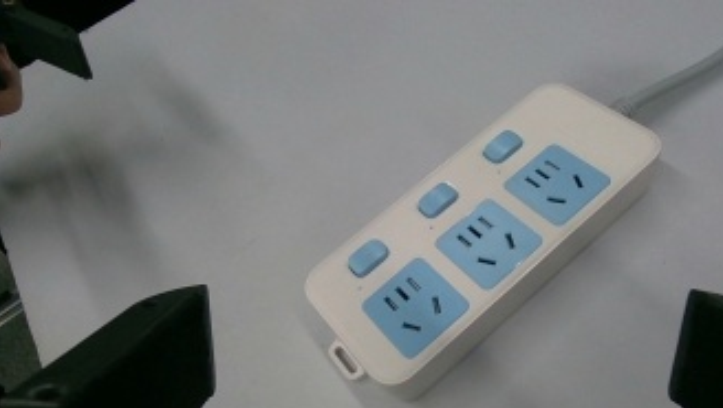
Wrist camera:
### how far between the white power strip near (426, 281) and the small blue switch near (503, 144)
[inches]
About 3.1 inches.

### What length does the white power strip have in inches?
I make the white power strip about 6.9 inches.

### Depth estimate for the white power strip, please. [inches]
8.0 inches.

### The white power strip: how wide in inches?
I'd estimate 2.9 inches.

